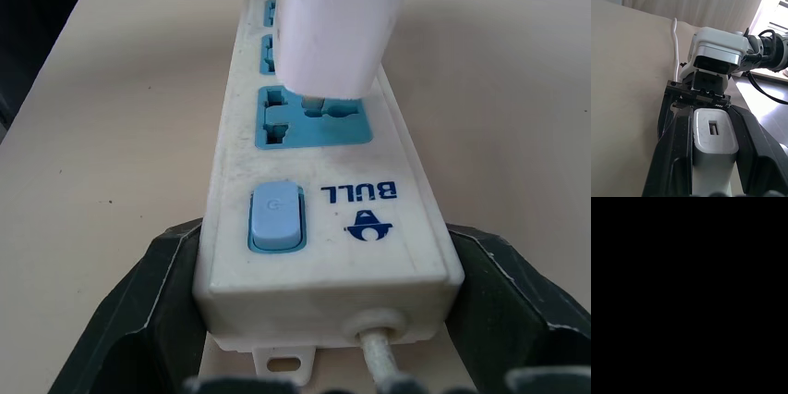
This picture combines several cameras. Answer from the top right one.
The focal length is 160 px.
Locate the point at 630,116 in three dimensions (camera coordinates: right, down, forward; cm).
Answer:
(-7.4, 2.3, 20.7)

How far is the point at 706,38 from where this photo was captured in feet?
0.43

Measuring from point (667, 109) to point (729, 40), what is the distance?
0.294 ft

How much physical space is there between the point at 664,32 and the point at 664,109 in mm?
369

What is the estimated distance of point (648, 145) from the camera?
0.601 ft

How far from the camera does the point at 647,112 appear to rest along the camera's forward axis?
0.722 ft

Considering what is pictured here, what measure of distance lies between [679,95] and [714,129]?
0.345 ft

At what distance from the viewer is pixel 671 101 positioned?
185mm

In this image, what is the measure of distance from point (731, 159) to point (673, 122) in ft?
0.10

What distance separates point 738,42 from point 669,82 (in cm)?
8.5

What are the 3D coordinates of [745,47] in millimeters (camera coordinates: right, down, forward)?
(48, -43, 136)

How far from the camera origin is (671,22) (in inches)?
22.45

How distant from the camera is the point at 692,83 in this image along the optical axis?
6.98 inches

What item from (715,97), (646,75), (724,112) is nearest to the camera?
(724,112)

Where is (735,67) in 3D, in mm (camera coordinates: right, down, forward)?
(41, -27, 144)

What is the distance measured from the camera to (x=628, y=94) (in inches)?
9.33

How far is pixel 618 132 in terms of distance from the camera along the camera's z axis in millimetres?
186

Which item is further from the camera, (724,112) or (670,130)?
(724,112)

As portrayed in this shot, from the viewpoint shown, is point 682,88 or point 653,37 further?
point 653,37

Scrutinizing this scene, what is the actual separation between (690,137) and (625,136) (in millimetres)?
142

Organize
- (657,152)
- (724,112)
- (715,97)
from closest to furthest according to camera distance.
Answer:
(657,152) < (724,112) < (715,97)

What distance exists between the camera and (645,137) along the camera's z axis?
0.19 metres

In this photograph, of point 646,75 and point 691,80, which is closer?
point 691,80
